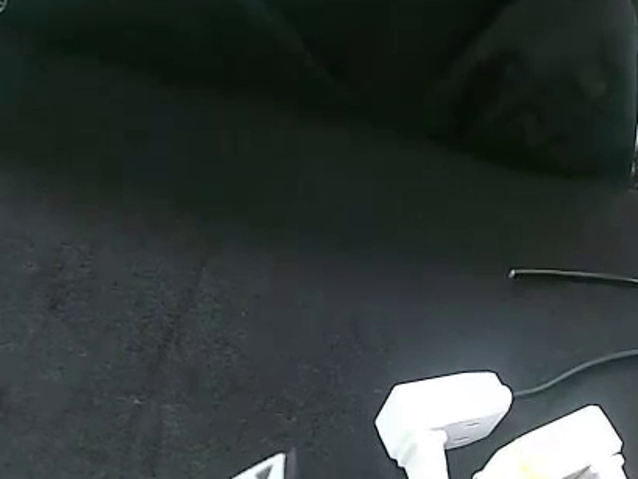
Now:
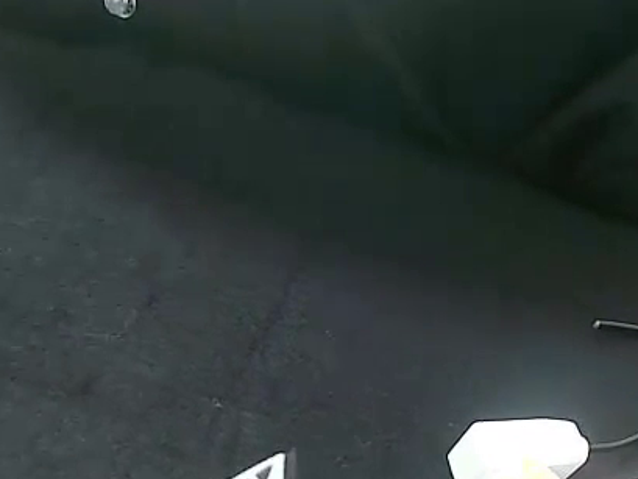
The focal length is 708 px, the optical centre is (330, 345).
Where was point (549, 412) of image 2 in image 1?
[470, 366]
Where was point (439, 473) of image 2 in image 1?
[367, 440]
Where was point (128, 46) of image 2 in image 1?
[6, 42]
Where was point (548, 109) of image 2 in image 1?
[442, 65]
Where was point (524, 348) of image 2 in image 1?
[443, 306]
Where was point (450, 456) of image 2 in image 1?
[377, 422]
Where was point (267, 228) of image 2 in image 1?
[171, 215]
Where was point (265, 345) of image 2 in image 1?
[180, 334]
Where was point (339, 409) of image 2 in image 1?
[261, 389]
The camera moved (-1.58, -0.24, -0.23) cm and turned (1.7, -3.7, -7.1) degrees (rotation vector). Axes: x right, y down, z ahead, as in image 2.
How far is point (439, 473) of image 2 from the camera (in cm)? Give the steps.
In image 1: (367, 440)
Lens distortion: small
Corrected for the turn = (367, 440) rotated by (-1.7, 3.7, 7.1) degrees = (400, 469)
Shift in x = 400 - 439 = -39 px
Pixels from centre = 400 - 330 = 70 px
Depth = (focal length * move right - pixels from centre * move ahead) / shift = (708 * (-1.58) - 70 * (-0.23)) / (-39) = (-1118.64 - (-16.1)) / (-39) = -1102.54 / (-39) = 28.3 cm
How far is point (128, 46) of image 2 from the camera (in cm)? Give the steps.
In image 1: (6, 42)
Lens distortion: small
Corrected for the turn = (6, 42) rotated by (-1.7, 3.7, 7.1) degrees = (100, 40)
Shift in x = 100 - 128 = -28 px
Pixels from centre = 100 - 330 = -230 px
Depth = (focal length * move right - pixels from centre * move ahead) / shift = (708 * (-1.58) - (-230) * (-0.23)) / (-28) = (-1118.64 - 52.9) / (-28) = -1171.54 / (-28) = 41.8 cm
